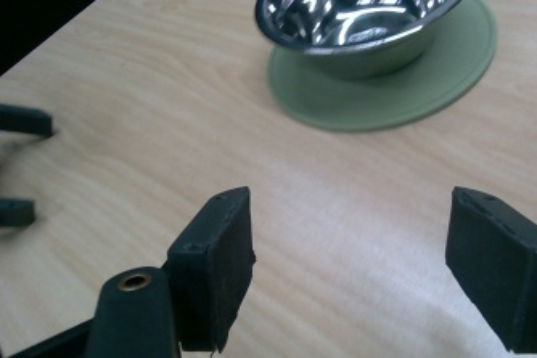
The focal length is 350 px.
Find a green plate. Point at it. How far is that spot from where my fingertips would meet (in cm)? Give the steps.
Where the fingertips would meet: pixel (347, 212), depth ~ 11.2 cm
Green plate: pixel (375, 103), depth ~ 21.7 cm
Forward = object depth - fingertip depth = 21.7 - 11.2 = 10.5 cm
Right of the fingertips ~ 2.6 cm
Down from the fingertips ~ -6.2 cm
Straight-line distance = sqrt(forward**2 + right**2 + down**2) = sqrt(10.5**2 + 2.6**2 + (-6.2)**2) = 12.5 cm
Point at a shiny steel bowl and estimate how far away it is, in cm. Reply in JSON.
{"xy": [338, 36], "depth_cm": 25.7}
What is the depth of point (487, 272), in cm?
8.2
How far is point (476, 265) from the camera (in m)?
0.086
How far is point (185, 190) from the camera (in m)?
0.229
